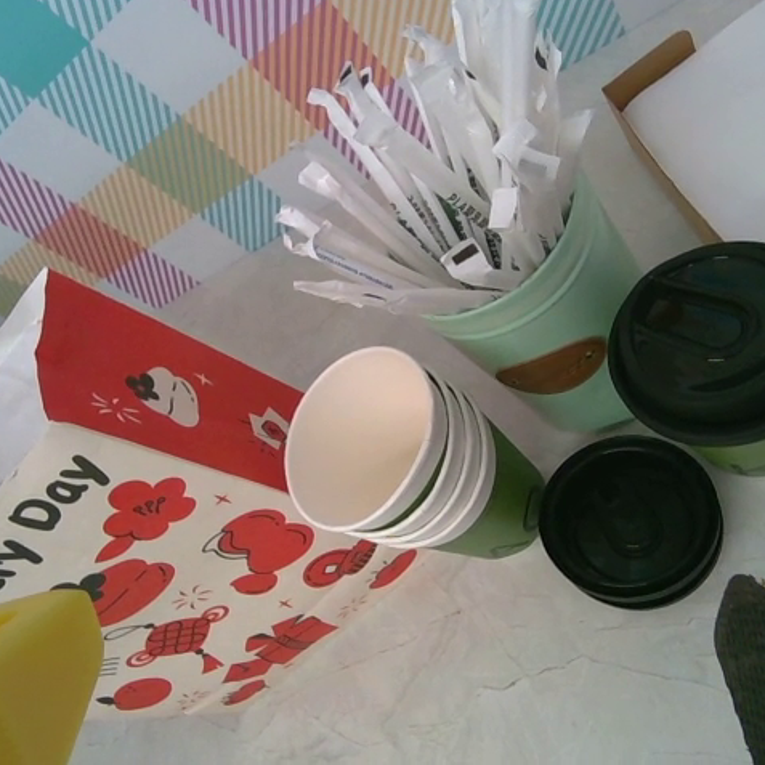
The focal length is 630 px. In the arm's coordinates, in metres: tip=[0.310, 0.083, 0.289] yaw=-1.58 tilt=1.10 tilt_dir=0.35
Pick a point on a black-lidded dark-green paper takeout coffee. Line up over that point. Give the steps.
Black-lidded dark-green paper takeout coffee: pixel (728, 356)
Spot straight below the gripper: (754, 700)
Offset right in the image ≈ 0.040 m, ignoring height (the point only appears left of the landing spot because of the viewpoint)
Offset up in the image ≈ 0.111 m
Image right, in the arm's axes = (cos(yaw), sin(yaw)) = (cos(-1.58), sin(-1.58)) = (-0.009, -1.000)
Image up, in the arm's axes = (-sin(yaw), cos(yaw)) = (1.000, -0.009)
Move = offset right × image right + offset up × image up = 0.040 × (-0.009, -1.000) + 0.111 × (1.000, -0.009) = (0.111, -0.041) m
New position = tip + move = (0.310, 0.083) + (0.111, -0.041) = (0.421, 0.042) m
Length of the move = √(0.111² + (-0.041)²) = 0.118 m
Already lined up (within 0.02 m)? 0.118 ≥ 0.02, so no
